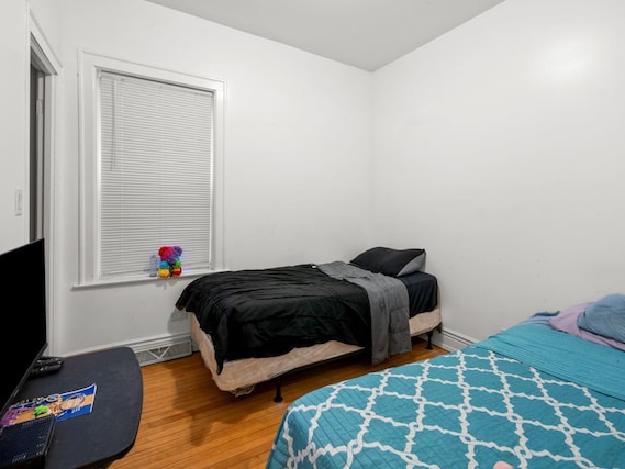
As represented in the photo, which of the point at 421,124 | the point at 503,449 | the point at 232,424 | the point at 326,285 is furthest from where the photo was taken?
the point at 421,124

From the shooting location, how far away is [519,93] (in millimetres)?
2374

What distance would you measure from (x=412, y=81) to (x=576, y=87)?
4.97ft

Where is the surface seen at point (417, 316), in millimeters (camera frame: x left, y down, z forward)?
(-913, 711, 2831)

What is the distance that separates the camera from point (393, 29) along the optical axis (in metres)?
2.90

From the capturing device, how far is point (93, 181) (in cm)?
255

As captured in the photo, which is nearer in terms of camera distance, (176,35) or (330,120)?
(176,35)

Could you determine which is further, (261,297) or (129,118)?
(129,118)

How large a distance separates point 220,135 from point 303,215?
43.5 inches

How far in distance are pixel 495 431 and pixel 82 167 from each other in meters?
2.93

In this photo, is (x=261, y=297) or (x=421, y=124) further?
(x=421, y=124)

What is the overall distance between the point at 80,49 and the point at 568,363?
11.7 ft

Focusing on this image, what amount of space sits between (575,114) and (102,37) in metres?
3.34

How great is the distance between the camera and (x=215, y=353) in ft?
6.47

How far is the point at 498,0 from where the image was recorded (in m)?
2.44

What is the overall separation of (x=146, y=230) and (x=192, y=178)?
577 millimetres

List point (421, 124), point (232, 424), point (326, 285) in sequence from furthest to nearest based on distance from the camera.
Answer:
point (421, 124)
point (326, 285)
point (232, 424)

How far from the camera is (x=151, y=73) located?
268 cm

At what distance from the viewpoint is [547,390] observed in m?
1.30

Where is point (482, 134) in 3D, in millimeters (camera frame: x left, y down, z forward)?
(-1376, -806, 2630)

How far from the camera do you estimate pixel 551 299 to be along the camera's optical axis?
222 cm

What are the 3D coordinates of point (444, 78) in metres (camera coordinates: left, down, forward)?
(-1.19, -1.40, 2.94)

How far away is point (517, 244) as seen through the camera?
2.41 m
